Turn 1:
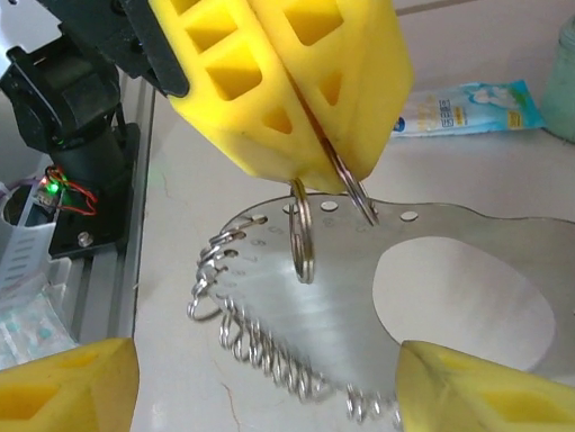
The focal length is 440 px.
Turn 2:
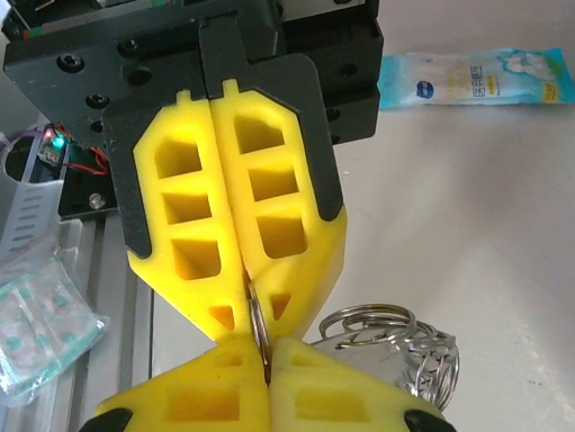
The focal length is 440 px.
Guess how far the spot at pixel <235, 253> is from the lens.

About 10 cm

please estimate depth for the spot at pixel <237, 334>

About 10 cm

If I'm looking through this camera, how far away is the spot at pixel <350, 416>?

About 7 cm

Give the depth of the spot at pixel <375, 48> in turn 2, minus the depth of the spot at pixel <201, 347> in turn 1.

-17 cm

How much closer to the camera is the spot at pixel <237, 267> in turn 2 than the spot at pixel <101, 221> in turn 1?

30 cm

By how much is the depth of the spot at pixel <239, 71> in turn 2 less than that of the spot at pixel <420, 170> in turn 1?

31 cm

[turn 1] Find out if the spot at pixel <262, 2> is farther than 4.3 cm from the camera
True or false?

True

